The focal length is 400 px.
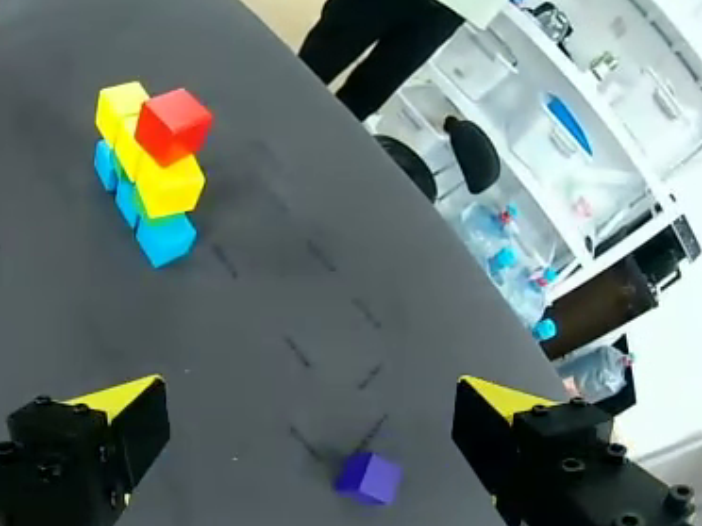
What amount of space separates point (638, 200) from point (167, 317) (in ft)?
6.29

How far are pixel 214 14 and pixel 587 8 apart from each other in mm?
1668

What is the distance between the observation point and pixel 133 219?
260 millimetres

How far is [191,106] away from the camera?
7.79 inches

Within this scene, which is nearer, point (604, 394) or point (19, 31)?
point (19, 31)

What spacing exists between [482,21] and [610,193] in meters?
1.07

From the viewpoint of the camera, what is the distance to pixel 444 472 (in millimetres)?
317

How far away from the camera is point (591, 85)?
1.14 metres

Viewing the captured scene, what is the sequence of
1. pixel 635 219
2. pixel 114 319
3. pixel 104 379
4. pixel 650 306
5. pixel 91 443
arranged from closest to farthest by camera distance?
1. pixel 91 443
2. pixel 104 379
3. pixel 114 319
4. pixel 650 306
5. pixel 635 219

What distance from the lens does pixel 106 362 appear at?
0.698ft

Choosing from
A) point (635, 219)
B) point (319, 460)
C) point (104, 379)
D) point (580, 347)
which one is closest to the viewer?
point (104, 379)

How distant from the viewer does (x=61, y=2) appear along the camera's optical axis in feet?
1.04

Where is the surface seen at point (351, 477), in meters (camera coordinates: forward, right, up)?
(0.253, 0.003, -0.152)

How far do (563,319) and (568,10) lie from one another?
4.630 feet

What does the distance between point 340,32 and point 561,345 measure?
1.64m

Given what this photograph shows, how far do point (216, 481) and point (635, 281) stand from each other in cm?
176.3

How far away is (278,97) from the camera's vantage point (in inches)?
17.66

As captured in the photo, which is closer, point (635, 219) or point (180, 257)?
point (180, 257)

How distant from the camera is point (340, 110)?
509mm

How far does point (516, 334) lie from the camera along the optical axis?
1.580 ft

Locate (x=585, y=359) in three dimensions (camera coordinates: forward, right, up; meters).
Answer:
(1.669, 1.150, -0.479)

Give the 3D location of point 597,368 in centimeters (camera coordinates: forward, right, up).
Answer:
(155.7, 114.9, -50.1)

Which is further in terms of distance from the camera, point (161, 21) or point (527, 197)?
point (527, 197)
